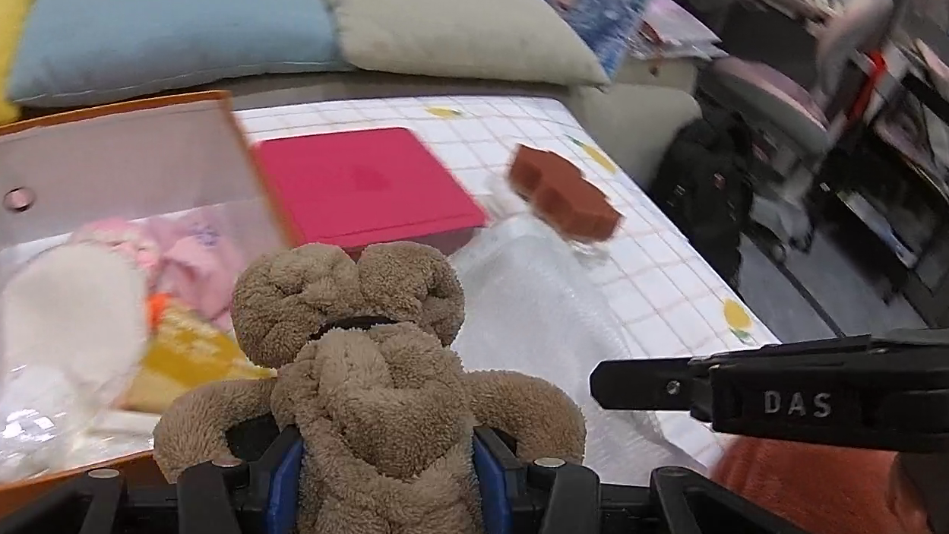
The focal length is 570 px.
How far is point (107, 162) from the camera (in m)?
0.399
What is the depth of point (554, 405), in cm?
15.8
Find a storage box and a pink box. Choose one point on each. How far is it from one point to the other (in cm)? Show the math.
Storage box: at (30, 182), depth ≈ 37.4 cm
Pink box: at (355, 189), depth ≈ 33.8 cm
Gap in the image plane ≈ 26.4 cm
Depth gap = 37.4 - 33.8 = 3.6 cm
Straight-line distance = √(gap in the image plane² + depth gap²) = √(26.4² + 3.6²) = 26.6 cm
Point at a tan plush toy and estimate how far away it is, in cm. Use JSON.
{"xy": [384, 409], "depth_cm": 13.2}
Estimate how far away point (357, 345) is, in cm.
14.9
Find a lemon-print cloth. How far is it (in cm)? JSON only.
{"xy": [672, 306], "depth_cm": 50.4}
